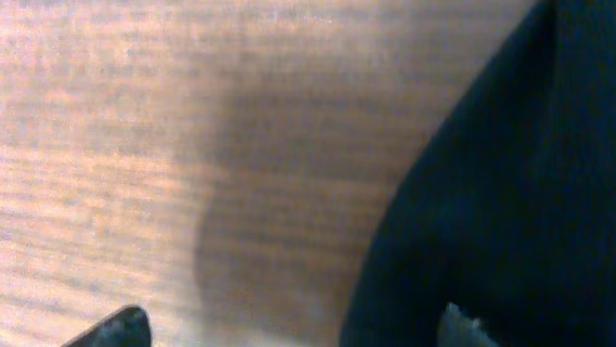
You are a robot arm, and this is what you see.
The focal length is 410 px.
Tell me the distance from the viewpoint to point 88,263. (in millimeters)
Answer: 128 mm
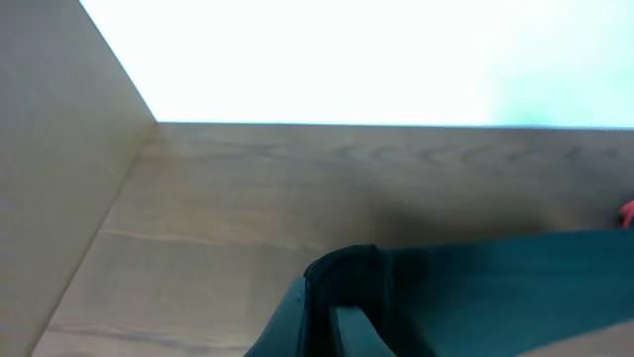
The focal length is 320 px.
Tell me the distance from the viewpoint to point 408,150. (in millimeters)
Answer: 776 mm
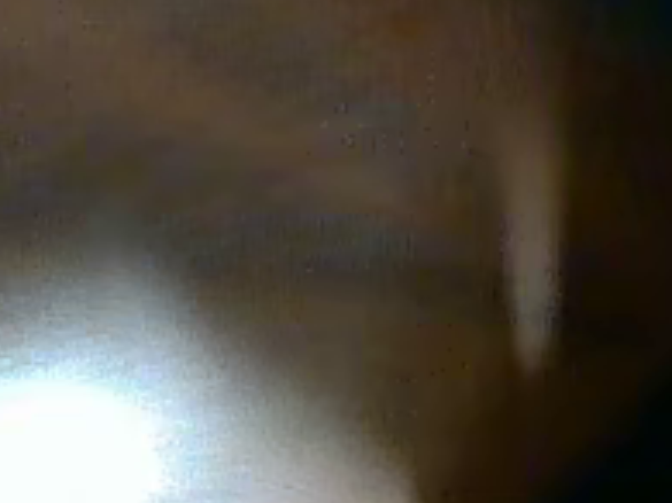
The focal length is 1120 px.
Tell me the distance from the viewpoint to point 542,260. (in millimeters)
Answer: 84 mm
